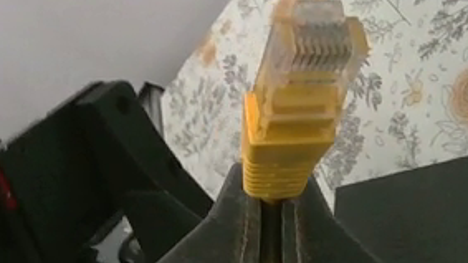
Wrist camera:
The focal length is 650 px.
> What's the grasp width for the yellow plug at pixel (316, 52)? Tell me briefly.
13 mm
> How far into the scene is the yellow plug at pixel (316, 52), counting from the camera? Tell me briefly.
Maybe 84 mm.
